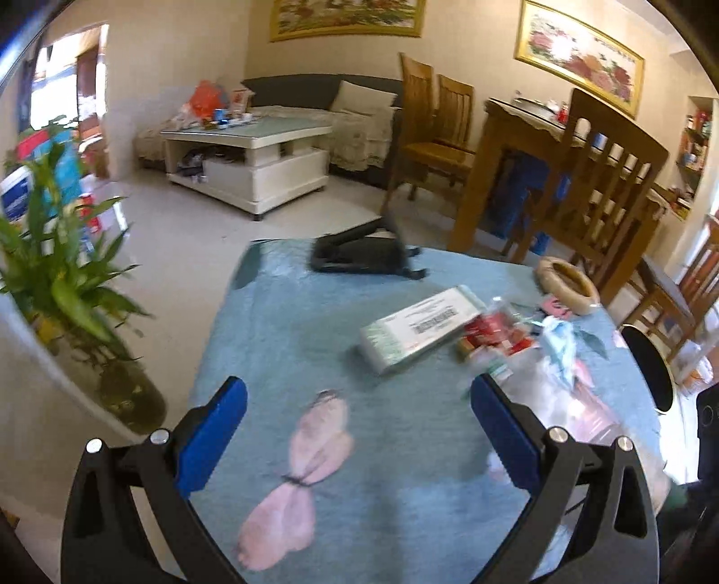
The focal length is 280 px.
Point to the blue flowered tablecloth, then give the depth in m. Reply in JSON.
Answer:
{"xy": [288, 324], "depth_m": 0.284}

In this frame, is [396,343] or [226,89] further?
[226,89]

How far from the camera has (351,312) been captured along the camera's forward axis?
1.002 feet

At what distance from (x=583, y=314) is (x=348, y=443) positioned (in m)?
0.416

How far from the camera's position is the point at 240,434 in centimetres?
19.4

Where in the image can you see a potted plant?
(63, 279)

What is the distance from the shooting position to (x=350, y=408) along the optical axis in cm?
22.8

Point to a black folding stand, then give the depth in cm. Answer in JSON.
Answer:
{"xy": [364, 254], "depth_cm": 35.7}

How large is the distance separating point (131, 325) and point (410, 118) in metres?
1.553

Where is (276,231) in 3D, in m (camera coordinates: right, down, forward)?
(-0.410, -0.328, 1.283)

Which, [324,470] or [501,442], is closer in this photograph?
[501,442]

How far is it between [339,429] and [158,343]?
859mm

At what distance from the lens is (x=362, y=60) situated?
193.3cm

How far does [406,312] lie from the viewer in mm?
279

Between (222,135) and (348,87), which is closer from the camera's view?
(222,135)

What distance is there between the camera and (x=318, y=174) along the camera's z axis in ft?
5.152

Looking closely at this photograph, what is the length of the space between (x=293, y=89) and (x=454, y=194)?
2.244 meters

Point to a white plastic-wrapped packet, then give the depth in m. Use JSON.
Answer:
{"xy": [420, 328], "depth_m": 0.267}

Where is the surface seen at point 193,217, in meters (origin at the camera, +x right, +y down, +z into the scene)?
(-0.963, -0.468, 1.335)

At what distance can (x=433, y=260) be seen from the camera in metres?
0.393

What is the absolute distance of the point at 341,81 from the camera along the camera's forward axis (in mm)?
1999

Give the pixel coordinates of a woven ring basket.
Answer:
(569,283)
